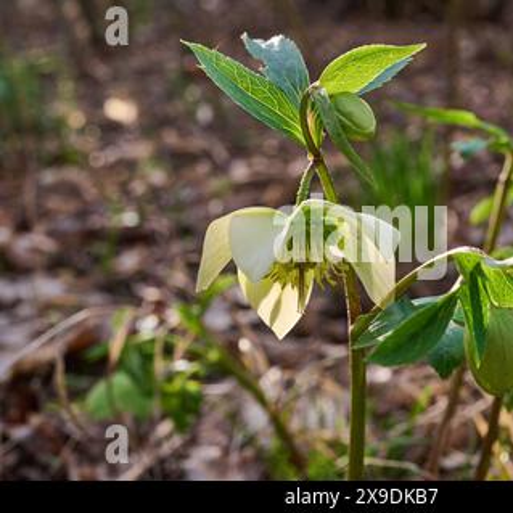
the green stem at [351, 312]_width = 0.5 centimetres
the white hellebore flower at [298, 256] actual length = 6.1 centimetres
